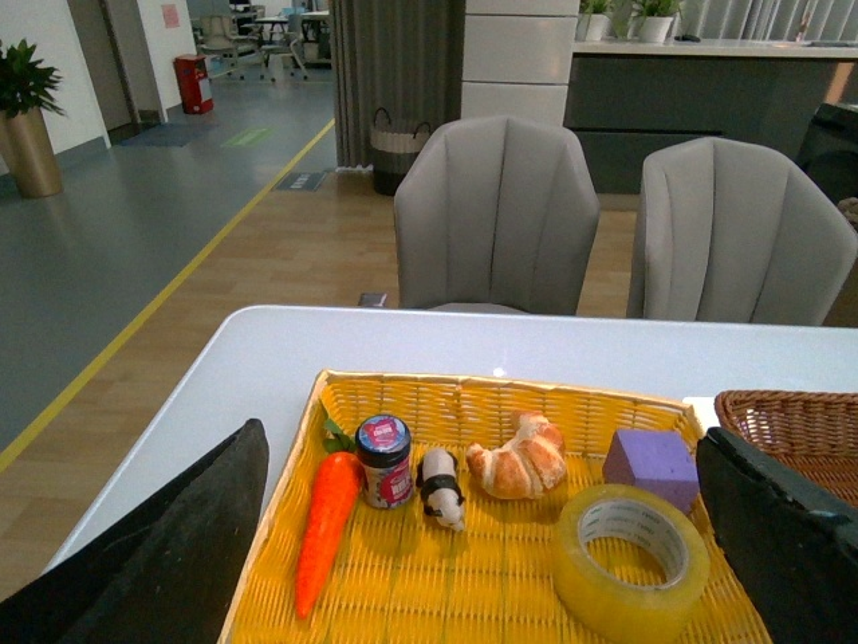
How far left/right, up/down and in/out from the fingertips is the tape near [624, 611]?
=> Right 12.8 centimeters, then down 28.6 centimeters, then forward 14.5 centimeters.
how much left or right till im lined up with the basket near [409, 580]
=> Left 2.4 centimeters.
The basket near [409, 580]: how far in front of the fingers, along the direction the hand points?
=> About 19.5 centimeters.
